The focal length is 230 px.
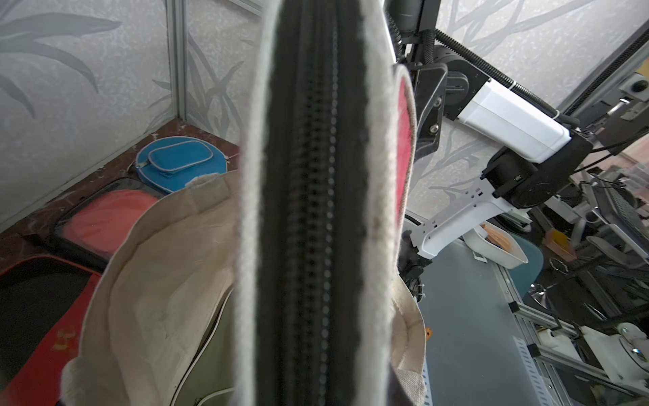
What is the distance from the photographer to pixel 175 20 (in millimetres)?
599

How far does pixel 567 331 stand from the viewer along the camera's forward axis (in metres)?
0.765

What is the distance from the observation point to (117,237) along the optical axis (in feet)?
1.397

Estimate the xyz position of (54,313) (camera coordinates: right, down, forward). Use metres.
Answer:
(-0.381, 0.148, 0.321)

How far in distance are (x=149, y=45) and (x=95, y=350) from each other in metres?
0.701

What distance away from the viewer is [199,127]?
2.648 feet

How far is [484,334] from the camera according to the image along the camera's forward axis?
633mm

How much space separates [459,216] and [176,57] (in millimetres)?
838

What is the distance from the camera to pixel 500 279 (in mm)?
830

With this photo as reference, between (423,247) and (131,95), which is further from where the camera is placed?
(131,95)

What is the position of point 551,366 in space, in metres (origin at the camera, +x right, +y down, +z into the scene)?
(0.661, 0.445, 0.654)

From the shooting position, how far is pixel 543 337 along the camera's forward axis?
0.717 m

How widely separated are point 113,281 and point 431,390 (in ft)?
1.926

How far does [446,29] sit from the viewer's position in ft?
1.778

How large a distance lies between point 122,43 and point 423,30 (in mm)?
638

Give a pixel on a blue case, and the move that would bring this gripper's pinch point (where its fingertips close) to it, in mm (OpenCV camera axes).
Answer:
[178,163], offset (-361, -140, 471)

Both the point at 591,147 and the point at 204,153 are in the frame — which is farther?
the point at 204,153

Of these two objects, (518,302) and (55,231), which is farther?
(518,302)
